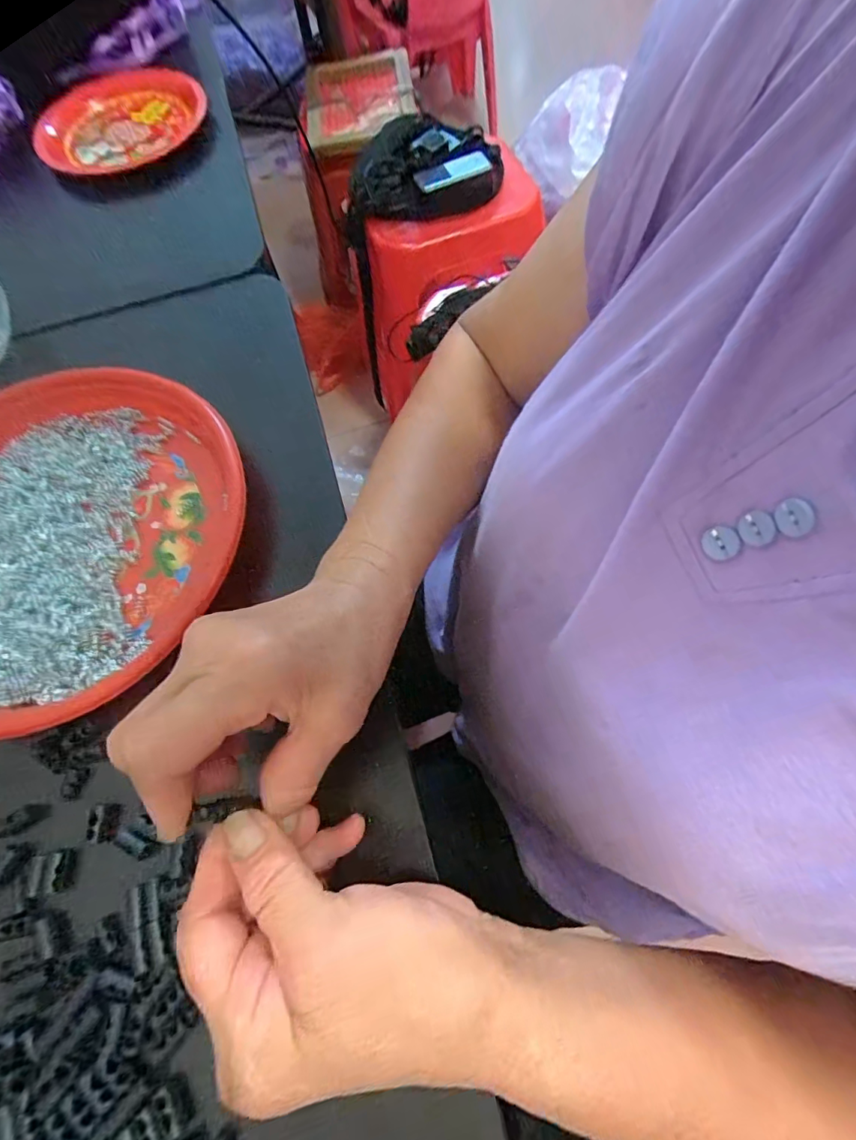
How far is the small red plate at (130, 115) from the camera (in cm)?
46.5
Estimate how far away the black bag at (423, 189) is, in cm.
79.4
